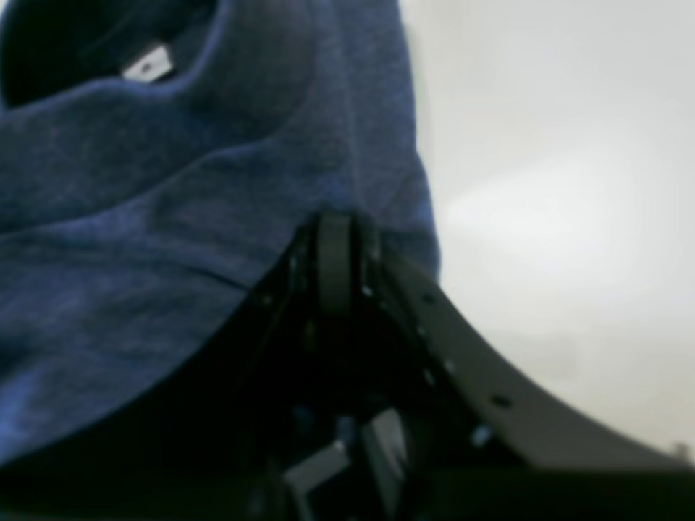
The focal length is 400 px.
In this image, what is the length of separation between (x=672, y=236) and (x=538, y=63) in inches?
2.08

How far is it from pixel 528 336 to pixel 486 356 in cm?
4.0

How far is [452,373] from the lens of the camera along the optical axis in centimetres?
6.1

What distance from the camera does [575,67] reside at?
9.3 cm

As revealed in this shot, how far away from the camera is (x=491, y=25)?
97 millimetres

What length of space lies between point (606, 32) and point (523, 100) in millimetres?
24

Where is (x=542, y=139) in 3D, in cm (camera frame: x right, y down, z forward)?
(4.8, -3.0, 9.6)

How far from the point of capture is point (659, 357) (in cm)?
9.3

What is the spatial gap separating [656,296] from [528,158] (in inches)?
1.80

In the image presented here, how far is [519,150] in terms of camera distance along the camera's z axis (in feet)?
0.319

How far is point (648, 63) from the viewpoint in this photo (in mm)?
89

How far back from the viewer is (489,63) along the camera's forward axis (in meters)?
0.098

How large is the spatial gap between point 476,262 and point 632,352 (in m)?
0.044

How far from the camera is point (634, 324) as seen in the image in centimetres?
9.3

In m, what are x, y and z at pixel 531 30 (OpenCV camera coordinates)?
(0.045, -0.057, 0.095)

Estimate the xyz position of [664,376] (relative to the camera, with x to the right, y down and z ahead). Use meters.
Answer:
(0.078, 0.029, 0.093)

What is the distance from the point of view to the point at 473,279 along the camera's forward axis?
102 millimetres
